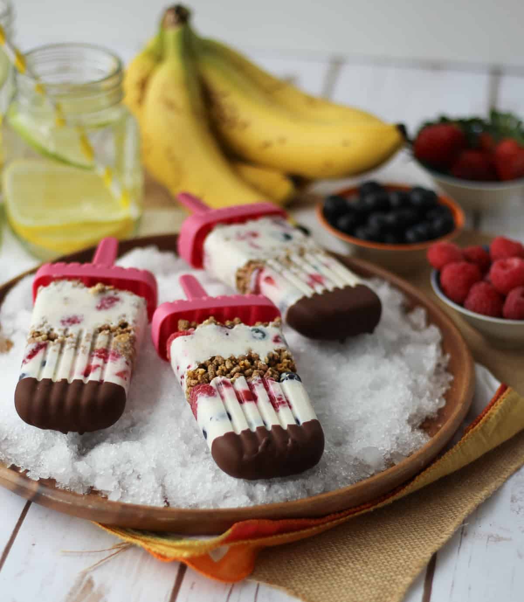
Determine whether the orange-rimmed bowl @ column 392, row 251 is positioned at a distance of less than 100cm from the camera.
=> Yep
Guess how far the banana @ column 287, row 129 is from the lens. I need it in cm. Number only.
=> 71.1
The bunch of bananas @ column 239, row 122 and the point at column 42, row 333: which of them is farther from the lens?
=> bunch of bananas @ column 239, row 122
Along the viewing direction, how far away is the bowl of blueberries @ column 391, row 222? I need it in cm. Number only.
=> 65.0
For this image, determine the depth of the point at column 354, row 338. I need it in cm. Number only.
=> 56.7
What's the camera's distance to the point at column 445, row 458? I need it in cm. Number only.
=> 50.4
